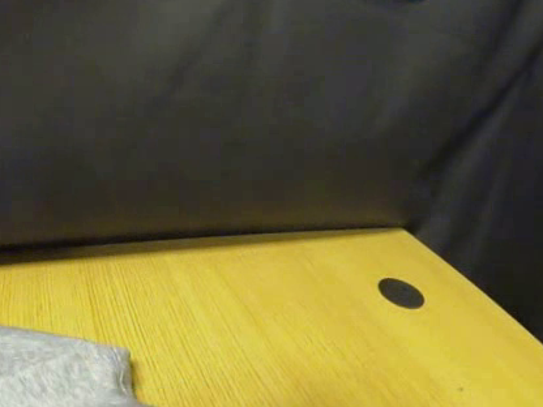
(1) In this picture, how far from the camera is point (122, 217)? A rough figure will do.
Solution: It's 34 cm away.
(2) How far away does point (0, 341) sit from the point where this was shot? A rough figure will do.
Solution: 21 cm.
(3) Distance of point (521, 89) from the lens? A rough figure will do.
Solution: Close to 54 cm.
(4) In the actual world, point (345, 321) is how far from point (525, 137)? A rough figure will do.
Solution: 46 cm or so.
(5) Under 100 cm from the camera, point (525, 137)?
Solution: yep
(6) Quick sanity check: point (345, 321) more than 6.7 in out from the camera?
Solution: yep
